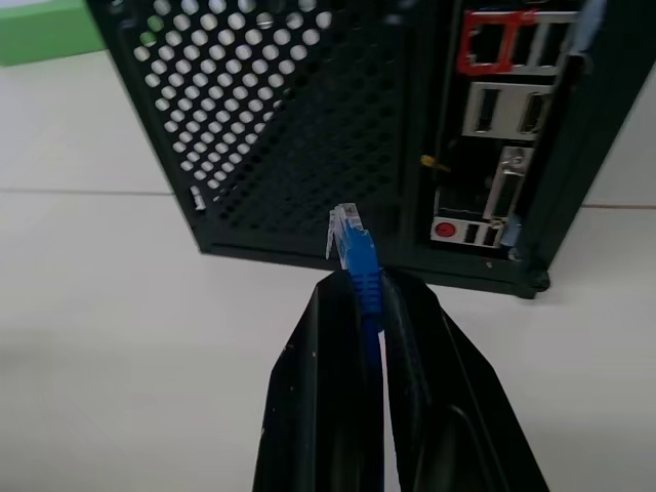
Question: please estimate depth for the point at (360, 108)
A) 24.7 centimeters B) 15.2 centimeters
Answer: B)

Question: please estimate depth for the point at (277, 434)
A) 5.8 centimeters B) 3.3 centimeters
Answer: A)

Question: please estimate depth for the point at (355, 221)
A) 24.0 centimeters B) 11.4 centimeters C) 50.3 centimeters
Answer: B)

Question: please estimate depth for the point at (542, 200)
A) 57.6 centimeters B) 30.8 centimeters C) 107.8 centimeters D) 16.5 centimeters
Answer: D)

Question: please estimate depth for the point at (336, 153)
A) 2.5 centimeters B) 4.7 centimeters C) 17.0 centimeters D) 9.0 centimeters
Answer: C)

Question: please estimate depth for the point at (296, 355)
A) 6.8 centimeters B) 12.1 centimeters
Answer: A)

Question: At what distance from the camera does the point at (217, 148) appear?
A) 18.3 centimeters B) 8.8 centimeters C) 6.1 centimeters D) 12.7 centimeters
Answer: A)

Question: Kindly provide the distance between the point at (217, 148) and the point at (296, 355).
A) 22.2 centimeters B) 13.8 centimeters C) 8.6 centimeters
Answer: B)

